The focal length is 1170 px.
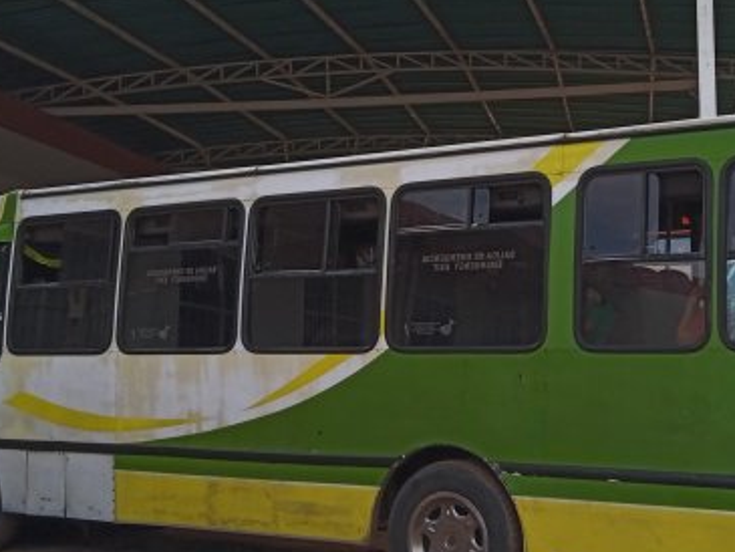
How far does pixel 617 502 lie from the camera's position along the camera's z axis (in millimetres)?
6307

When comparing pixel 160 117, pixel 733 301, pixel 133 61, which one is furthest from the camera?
pixel 160 117

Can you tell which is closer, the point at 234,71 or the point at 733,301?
the point at 733,301

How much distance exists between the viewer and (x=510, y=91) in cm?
1900

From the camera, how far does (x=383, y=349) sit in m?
7.35

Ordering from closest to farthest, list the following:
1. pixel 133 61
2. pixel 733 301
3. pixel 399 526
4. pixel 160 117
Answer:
pixel 733 301 < pixel 399 526 < pixel 133 61 < pixel 160 117

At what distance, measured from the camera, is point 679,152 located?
633 centimetres

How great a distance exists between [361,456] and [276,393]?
806 millimetres

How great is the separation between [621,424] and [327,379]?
206cm

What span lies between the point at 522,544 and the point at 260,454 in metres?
1.98

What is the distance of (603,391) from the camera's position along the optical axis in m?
6.45

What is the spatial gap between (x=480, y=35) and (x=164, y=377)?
1000 centimetres

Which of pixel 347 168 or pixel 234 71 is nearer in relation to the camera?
pixel 347 168

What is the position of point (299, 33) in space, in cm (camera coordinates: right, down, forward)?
(-99, -354, 1713)

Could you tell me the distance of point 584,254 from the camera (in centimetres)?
662

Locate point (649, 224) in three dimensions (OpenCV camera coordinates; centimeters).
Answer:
(156, -28, 641)

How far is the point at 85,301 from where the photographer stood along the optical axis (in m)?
8.97

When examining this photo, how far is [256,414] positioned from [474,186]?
2.15 m

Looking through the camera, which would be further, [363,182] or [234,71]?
[234,71]

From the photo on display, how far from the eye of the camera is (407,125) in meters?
22.2

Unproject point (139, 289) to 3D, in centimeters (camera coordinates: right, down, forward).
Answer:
(-164, 9, 865)

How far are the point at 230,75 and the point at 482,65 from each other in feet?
13.5

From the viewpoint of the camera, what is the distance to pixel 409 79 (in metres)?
19.3
